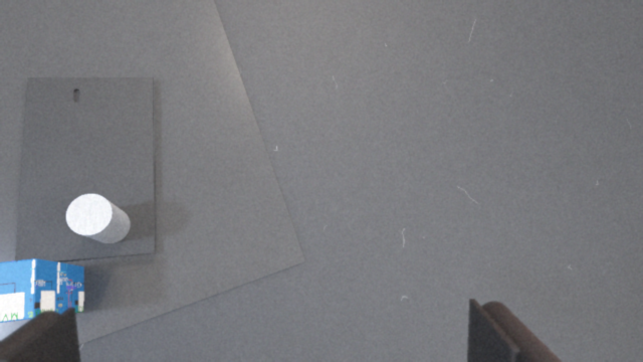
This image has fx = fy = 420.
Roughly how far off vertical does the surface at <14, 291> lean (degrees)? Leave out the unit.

90

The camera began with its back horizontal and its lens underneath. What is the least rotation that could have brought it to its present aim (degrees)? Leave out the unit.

18

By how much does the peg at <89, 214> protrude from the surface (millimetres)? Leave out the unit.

56

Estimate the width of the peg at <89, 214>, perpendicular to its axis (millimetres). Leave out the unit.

31

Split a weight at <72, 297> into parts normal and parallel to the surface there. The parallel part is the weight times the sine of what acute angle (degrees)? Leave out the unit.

90

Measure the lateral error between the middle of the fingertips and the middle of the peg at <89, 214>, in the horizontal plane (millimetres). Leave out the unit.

138

